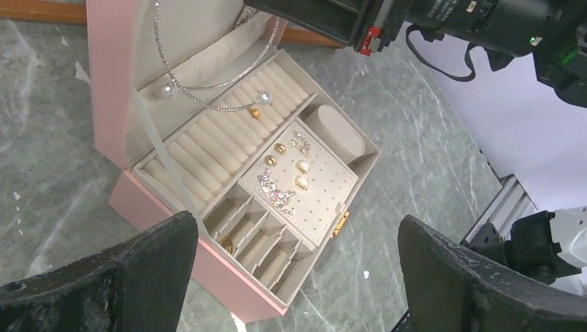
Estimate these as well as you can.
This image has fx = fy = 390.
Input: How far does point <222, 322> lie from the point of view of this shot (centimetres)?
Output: 36.5
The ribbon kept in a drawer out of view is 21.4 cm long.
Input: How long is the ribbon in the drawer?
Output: 21.4 cm
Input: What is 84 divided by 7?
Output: It is 12
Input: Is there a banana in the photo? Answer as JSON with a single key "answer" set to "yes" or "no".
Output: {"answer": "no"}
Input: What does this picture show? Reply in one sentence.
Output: An open pink jewelry box with small pieces of jewelry inside sits on a grey marbled surface, with black robot parts around it.
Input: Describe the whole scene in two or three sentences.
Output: A pink box with a pale lining stands open on a grey marbled surface, holding small earrings and other jewelry, with a silver chain hanging from its lid. Two dark gripper fingers reach in from the bottom of the view. More black robot equipment can be seen at the top and on the right.
